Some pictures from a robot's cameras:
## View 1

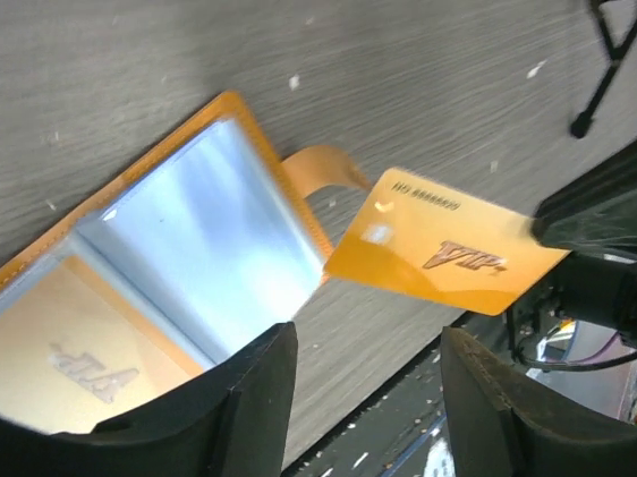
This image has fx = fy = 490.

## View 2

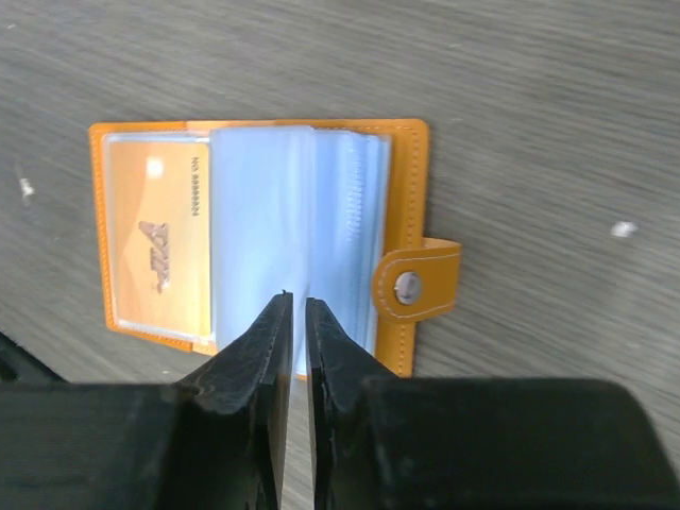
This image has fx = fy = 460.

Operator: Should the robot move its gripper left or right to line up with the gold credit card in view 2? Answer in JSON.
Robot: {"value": "left"}
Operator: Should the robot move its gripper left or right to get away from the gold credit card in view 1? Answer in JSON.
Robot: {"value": "left"}
